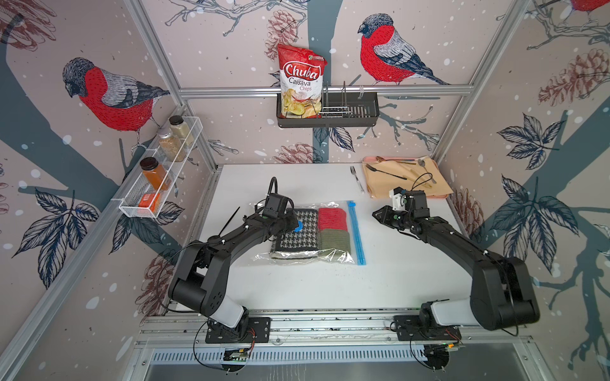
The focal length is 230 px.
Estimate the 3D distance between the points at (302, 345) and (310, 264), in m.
0.255
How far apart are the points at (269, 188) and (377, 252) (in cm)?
50.0
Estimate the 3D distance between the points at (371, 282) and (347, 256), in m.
0.126
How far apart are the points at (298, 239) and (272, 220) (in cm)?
26.7
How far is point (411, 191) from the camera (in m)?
0.751
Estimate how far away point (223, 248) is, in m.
0.493
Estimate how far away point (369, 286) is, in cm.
83.8
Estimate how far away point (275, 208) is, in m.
0.722
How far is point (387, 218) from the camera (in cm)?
80.2
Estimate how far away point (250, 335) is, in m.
0.731
